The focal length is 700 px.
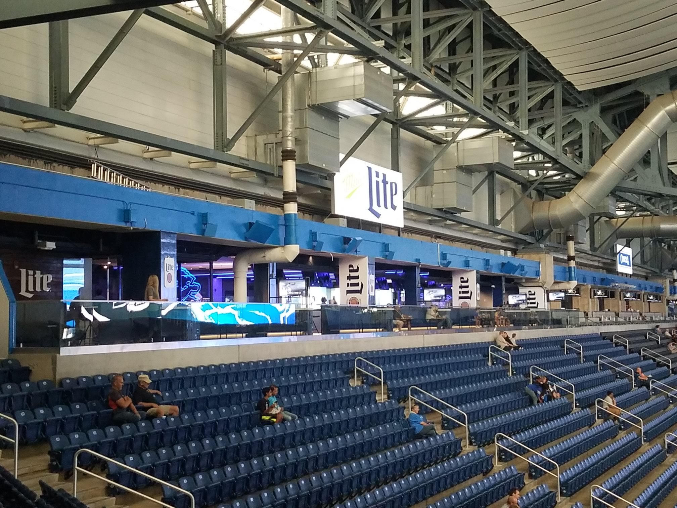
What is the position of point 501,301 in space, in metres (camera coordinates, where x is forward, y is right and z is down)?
(36.06, 8.35, 2.43)

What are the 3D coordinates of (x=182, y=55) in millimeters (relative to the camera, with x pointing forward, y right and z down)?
(17281, -3818, -4856)

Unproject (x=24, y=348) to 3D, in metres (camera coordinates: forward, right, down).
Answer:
(10.20, -4.55, 1.37)

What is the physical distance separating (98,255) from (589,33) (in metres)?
16.7

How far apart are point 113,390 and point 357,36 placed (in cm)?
1043

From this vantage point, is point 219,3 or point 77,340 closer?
point 77,340

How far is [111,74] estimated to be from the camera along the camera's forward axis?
15.2m

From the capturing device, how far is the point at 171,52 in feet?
55.5

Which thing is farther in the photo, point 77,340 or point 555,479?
point 555,479

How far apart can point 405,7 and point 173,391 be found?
59.0 feet

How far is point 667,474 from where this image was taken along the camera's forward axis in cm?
1552

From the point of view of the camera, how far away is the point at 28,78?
13344mm

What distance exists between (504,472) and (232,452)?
556cm

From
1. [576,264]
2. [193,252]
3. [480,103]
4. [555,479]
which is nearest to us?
[555,479]

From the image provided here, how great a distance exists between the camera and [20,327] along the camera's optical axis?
33.7 ft

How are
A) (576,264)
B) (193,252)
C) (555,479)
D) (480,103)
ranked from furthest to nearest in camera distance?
(576,264), (480,103), (193,252), (555,479)

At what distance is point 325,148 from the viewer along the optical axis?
64.1 feet

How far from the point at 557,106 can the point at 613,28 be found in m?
7.02

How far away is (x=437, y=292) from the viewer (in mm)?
35688

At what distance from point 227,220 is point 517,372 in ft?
31.7

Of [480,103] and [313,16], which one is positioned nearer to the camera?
[313,16]

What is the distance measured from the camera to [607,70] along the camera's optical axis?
26.9 meters

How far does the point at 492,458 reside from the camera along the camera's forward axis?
13.9 m
